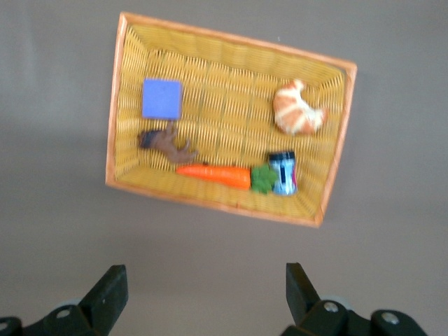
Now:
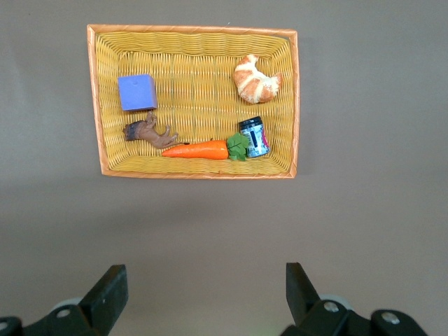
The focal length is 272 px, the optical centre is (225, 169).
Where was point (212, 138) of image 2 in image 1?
[235, 163]
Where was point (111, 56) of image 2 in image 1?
[140, 51]
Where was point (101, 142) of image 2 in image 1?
[111, 147]
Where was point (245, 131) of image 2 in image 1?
[275, 166]
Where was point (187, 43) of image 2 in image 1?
[229, 53]
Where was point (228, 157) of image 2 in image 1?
[249, 188]
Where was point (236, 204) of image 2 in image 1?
[246, 239]
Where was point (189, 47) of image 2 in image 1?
[230, 58]
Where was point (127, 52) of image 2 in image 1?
[158, 49]
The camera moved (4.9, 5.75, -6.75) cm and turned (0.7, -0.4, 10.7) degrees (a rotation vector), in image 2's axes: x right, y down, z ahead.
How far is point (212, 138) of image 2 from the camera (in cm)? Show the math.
Same point in image 1: (235, 163)
Lens distortion: small
Without the rotation = (235, 163) rotated by (-0.7, 0.4, -10.7) degrees = (236, 164)
Shift in y = 164 − 138 = 26 px
Pixels from centre = 164 − 169 = -5 px
Depth = (focal length × move down − pixels from centre × move ahead) ÷ shift = (272 × 5.75 − (-5) × (-6.75)) ÷ 26 = (1564 − 33.75) ÷ 26 = 1530.25 ÷ 26 = 58.9 cm
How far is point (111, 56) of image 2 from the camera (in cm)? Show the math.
Same point in image 1: (140, 51)
Lens distortion: small
Without the rotation = (140, 51) rotated by (-0.7, 0.4, -10.7) degrees = (123, 73)
Shift in y = 73 − 56 = 17 px
Pixels from centre = 73 − 169 = -96 px
Depth = (focal length × move down − pixels from centre × move ahead) ÷ shift = (272 × 5.75 − (-96) × (-6.75)) ÷ 17 = (1564 − 648) ÷ 17 = 916 ÷ 17 = 53.9 cm
